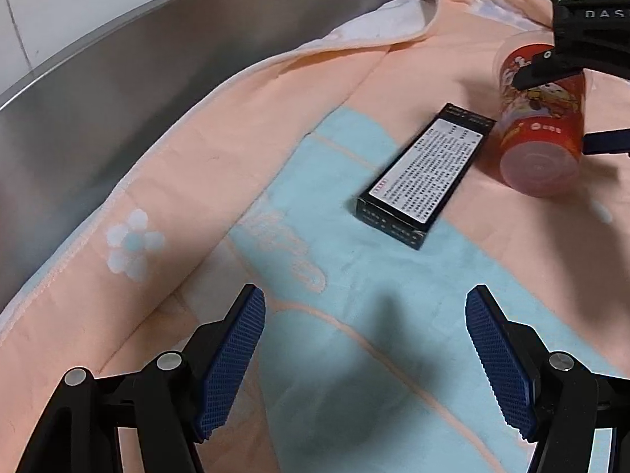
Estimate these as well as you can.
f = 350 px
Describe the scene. A black box with a white text panel and a red cylindrical container lie on a peach and light blue quilted cloth. Black gripper fingers with dark blue ribbed pads reach in from the bottom, and another gripper is at the right by the red container. A grey metallic surface and pale tiles are visible at the upper left.
What's the as-the-crow-flies distance from the object at (135, 88) to the black flat box at (429, 171) in mm? Tell me briefly. They're about 196 mm apart.
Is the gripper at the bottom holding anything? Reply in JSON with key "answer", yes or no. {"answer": "no"}
Is the black flat box at (429, 171) small enough across to fit a 20 mm opening? no
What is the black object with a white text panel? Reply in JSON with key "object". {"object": "box"}
